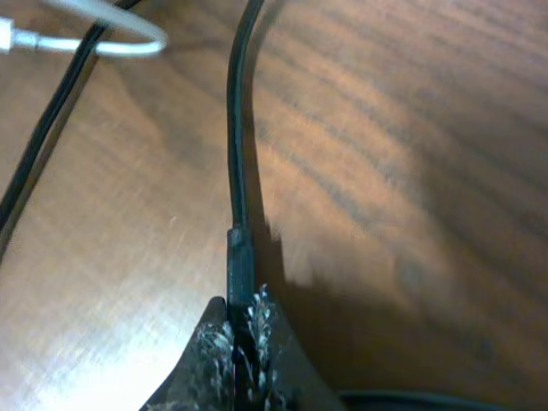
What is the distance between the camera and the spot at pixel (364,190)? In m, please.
That's 0.106 m.
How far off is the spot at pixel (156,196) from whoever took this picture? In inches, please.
About 4.4 in from the camera.
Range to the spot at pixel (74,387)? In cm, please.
Somewhere near 9.7 cm.
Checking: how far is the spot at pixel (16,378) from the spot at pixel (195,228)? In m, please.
Estimated: 0.067 m.
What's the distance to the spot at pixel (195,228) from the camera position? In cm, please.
Its depth is about 10.7 cm.
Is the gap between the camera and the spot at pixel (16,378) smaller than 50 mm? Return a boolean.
false
